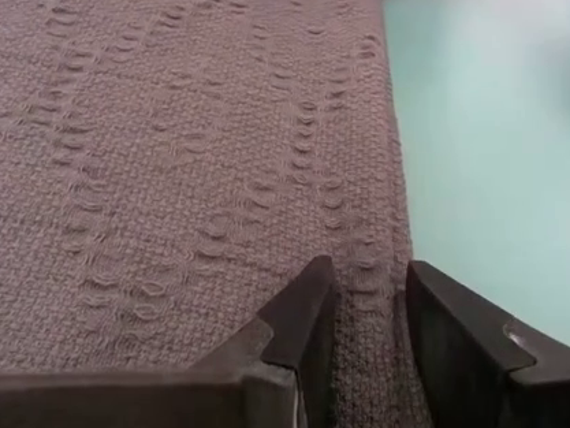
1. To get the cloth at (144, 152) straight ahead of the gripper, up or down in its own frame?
Up.
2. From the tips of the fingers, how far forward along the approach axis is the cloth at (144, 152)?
About 2.6 cm.
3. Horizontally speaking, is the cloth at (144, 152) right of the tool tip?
No.
